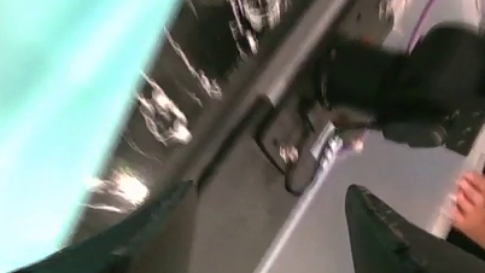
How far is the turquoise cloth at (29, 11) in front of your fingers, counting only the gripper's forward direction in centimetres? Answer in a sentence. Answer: The approach depth from the fingertips to the turquoise cloth at (29, 11) is about 10.1 cm.
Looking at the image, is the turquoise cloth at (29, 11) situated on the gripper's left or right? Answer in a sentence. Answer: To bring the tool in line with the turquoise cloth at (29, 11), nudge it left.
